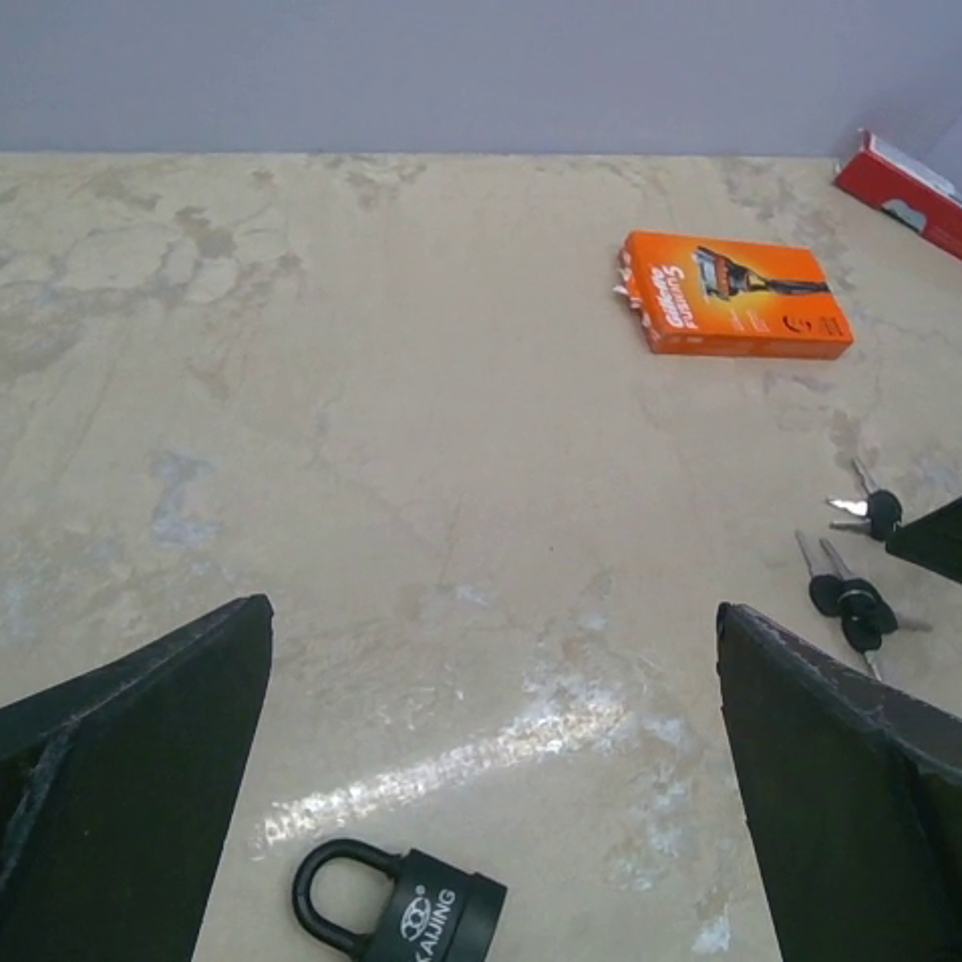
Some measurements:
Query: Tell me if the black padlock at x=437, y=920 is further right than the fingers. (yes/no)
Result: no
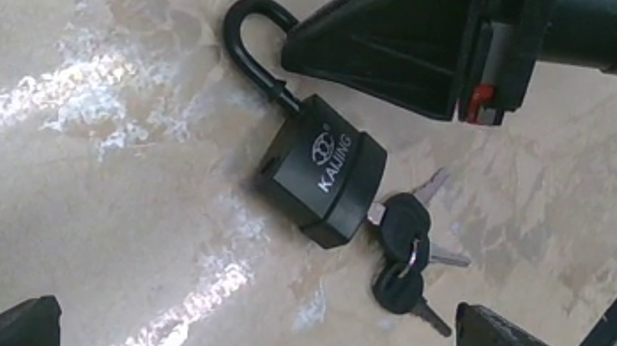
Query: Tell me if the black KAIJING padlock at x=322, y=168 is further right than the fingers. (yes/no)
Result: yes
